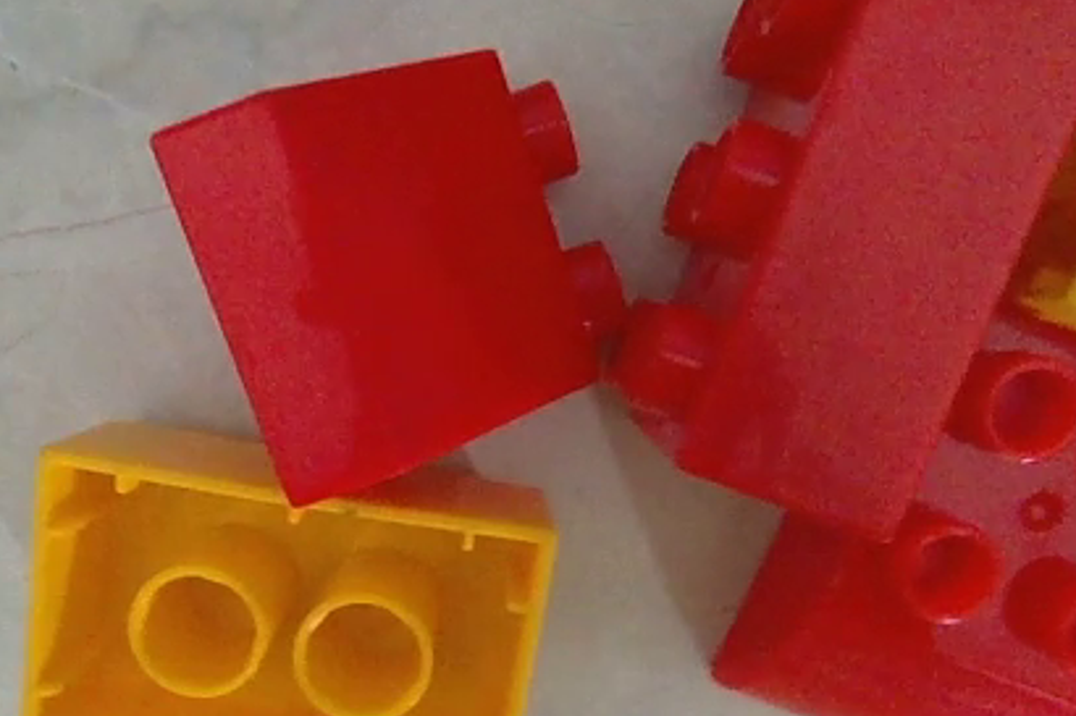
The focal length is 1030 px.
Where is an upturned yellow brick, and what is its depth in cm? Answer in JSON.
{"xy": [287, 667], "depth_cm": 10.5}
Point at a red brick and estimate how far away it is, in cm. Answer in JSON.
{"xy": [384, 266], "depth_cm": 8.4}
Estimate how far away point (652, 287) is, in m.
0.111
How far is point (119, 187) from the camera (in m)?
0.110
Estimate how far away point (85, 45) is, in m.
0.107
